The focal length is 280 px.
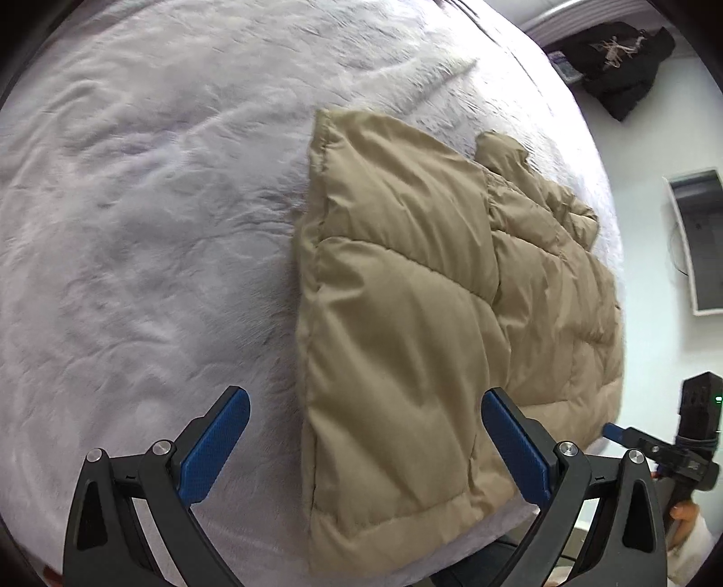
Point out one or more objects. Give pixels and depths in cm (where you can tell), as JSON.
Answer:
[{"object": "black garment", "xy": [618, 62]}, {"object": "pale lilac blanket", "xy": [135, 225], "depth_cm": 11.9}, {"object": "tan quilted puffer jacket", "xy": [407, 293], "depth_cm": 11.4}, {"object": "wall-mounted box", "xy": [699, 238]}]

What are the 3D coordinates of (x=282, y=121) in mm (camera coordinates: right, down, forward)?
(-61, -139, 168)

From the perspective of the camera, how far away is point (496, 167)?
0.755 ft

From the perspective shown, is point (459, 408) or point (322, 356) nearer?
point (322, 356)

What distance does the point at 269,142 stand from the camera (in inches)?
6.33

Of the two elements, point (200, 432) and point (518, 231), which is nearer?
point (200, 432)

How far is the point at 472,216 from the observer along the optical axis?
0.143 meters

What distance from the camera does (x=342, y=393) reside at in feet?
0.337

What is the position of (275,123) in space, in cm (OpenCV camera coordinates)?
(-6.4, -13.5, 16.5)

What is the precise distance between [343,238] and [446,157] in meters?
0.095

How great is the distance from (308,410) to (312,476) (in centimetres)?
3.1

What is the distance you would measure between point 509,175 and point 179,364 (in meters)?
0.323

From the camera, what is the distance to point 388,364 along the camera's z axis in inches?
4.44

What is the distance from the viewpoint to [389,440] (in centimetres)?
10.6

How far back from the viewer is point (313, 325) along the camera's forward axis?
10.6 cm

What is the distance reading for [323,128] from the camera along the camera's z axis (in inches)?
4.83

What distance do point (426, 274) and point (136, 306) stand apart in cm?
15.5

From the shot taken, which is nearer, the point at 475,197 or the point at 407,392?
the point at 407,392
